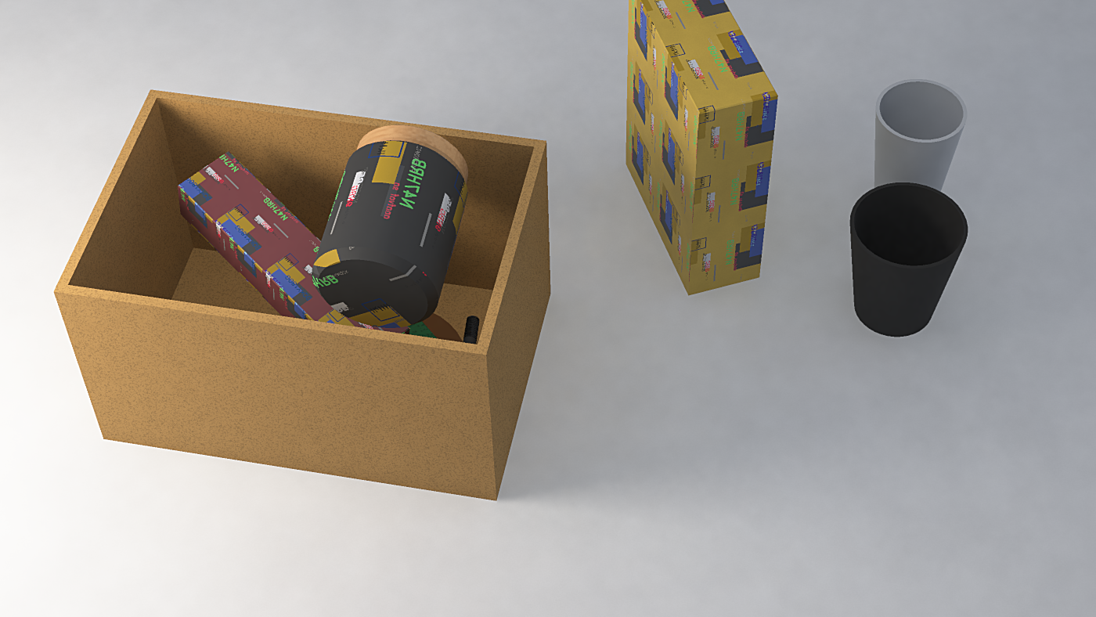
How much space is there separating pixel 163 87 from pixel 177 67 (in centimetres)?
2.6

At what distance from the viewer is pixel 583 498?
1370mm

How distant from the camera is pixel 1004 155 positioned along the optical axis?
1.582 m

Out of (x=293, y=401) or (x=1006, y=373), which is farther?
(x=1006, y=373)

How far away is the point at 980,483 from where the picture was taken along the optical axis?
1.372 metres

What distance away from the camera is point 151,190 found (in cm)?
141.7

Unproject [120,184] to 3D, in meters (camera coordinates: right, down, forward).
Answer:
(-0.306, -0.089, 1.353)

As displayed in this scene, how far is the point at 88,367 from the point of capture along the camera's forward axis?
134.3 cm

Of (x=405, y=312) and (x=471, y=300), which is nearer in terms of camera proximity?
(x=405, y=312)

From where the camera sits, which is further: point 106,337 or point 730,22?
point 730,22

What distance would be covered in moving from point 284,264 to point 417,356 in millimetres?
151

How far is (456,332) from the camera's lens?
4.713ft

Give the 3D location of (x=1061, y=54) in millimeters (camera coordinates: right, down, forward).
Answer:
(450, -222, 1659)

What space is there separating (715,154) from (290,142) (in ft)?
1.036

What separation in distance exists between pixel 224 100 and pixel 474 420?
1.028 feet

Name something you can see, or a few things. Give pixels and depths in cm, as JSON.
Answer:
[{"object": "cup", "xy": [917, 120], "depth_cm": 151.5}]

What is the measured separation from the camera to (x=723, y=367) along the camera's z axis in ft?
4.738

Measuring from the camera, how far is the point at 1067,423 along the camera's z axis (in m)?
1.404
